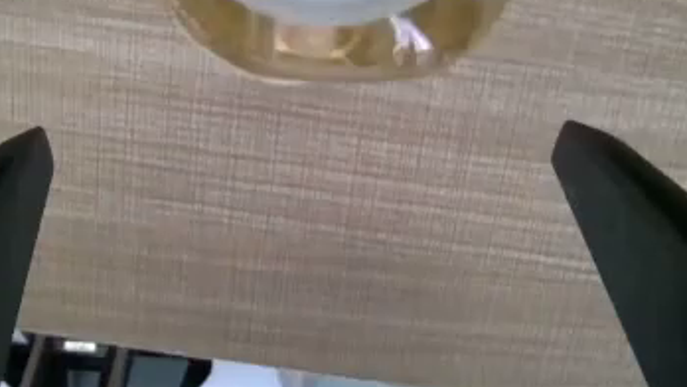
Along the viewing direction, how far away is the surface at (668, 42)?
Judging by eye, the surface at (668, 42) is 23.9 cm from the camera.
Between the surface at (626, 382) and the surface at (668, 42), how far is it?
A string stretched from the surface at (668, 42) to the surface at (626, 382) would measure 13.2 cm.
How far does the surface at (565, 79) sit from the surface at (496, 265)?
Taking depth into account, the surface at (496, 265) and the surface at (565, 79) are 7.3 cm apart.
